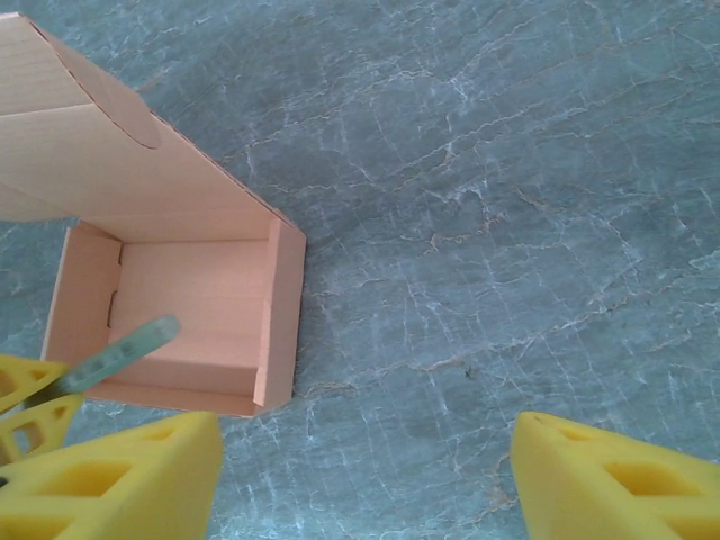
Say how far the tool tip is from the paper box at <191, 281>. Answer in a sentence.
The gap between the jaw tips and the paper box at <191, 281> is about 236 millimetres.

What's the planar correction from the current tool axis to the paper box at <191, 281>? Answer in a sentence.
It's 117 millimetres left and 67 millimetres down in the gripper's frame.

